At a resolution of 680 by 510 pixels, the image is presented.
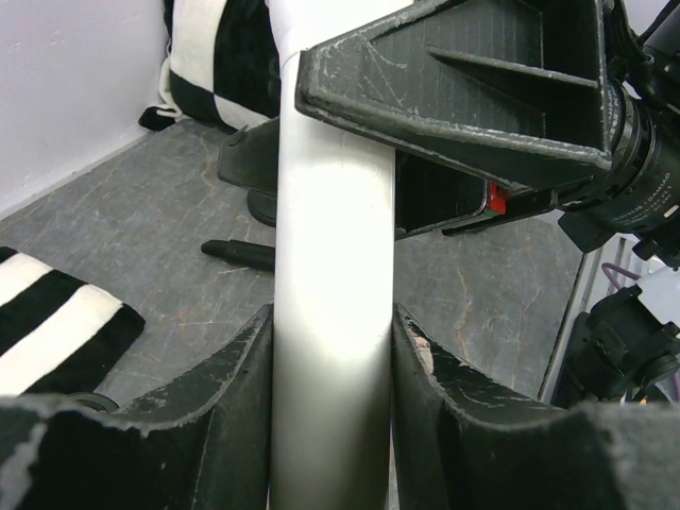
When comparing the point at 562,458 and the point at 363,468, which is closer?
the point at 562,458

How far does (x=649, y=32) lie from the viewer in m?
0.203

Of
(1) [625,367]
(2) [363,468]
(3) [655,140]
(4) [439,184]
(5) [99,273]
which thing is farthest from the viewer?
(5) [99,273]

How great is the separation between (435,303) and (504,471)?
57.0 cm

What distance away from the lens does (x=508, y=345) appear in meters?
0.577

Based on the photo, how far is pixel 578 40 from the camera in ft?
0.415

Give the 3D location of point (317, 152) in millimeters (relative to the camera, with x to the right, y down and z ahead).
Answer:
(-6, -26, 117)

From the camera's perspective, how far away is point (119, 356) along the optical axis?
49.7 centimetres

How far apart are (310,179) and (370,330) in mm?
41

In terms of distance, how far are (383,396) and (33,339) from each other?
1.576 ft

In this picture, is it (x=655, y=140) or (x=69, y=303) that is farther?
(x=69, y=303)

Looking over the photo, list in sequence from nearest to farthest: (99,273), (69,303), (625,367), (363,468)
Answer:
(363,468), (625,367), (69,303), (99,273)

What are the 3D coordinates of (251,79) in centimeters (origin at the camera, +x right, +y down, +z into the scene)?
(-12.9, -25.5, 66.4)

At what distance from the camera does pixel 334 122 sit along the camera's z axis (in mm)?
102

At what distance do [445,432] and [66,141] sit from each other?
775mm

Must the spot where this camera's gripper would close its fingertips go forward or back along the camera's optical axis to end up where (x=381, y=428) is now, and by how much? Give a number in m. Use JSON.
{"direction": "back", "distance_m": 0.034}

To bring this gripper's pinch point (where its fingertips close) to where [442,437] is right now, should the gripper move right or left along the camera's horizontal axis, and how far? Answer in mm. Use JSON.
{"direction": "right", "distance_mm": 17}

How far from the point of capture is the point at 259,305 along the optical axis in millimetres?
571

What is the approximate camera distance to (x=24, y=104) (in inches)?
23.81

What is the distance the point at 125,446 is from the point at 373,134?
82mm

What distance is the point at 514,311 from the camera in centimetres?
61.6

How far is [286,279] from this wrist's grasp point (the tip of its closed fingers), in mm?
35

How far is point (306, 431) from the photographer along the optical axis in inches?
4.38

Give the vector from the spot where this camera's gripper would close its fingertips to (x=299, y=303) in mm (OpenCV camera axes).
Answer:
(-8, -7, -34)

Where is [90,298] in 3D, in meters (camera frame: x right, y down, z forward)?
(-0.279, 0.048, 0.510)

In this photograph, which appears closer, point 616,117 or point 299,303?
point 299,303

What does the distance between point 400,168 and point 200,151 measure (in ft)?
2.095
